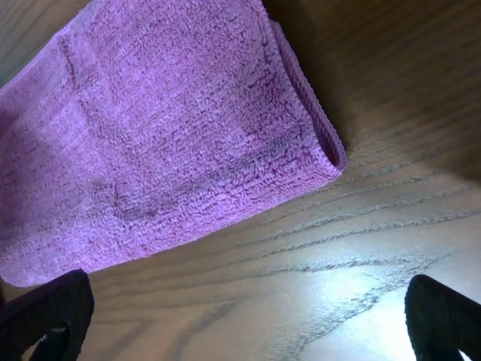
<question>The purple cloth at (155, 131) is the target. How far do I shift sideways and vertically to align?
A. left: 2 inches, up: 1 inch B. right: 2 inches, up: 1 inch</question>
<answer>A</answer>
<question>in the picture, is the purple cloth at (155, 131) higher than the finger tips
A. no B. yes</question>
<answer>B</answer>
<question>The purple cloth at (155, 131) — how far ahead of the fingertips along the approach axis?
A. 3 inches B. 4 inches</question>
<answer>B</answer>
